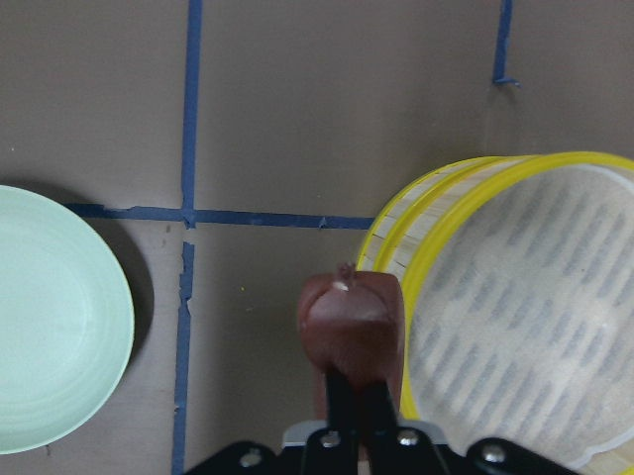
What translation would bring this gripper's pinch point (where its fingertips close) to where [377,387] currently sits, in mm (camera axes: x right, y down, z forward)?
(6, -10, -13)

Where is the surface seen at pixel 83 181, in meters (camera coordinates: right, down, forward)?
(-0.181, -0.044, 0.352)

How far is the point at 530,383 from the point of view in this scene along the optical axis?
0.322 meters

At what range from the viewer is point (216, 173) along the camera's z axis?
36.3 cm

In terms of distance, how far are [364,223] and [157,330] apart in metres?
0.190

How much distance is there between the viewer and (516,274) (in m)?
0.310

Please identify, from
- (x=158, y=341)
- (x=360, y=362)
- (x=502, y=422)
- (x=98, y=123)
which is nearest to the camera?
(x=360, y=362)

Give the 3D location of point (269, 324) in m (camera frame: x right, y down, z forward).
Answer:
(-0.041, 0.071, 0.383)

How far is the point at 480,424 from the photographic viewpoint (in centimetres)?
32.0

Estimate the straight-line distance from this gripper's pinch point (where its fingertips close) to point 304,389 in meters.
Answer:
0.245

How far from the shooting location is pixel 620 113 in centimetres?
39.9

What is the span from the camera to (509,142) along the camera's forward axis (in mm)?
389

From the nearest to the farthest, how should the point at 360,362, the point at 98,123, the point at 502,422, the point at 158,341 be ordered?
1. the point at 360,362
2. the point at 502,422
3. the point at 98,123
4. the point at 158,341

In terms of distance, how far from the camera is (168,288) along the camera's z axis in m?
0.369

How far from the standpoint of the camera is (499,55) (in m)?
0.380

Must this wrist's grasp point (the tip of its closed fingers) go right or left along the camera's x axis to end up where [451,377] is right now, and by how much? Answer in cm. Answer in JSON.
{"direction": "right", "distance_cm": 7.7}

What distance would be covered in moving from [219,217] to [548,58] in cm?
30.4

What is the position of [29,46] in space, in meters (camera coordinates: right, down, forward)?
(-0.214, -0.142, 0.336)

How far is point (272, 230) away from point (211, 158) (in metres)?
0.074

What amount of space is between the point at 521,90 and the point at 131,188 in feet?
1.077

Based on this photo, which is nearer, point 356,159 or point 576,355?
point 576,355

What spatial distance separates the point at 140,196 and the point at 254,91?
121mm

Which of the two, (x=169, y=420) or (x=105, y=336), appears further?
(x=169, y=420)

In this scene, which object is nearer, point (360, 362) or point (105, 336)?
point (360, 362)

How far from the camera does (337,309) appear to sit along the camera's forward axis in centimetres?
14.9

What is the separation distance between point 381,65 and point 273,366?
0.263 meters

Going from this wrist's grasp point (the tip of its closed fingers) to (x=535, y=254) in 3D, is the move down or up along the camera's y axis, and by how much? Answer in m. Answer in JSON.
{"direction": "up", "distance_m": 0.047}
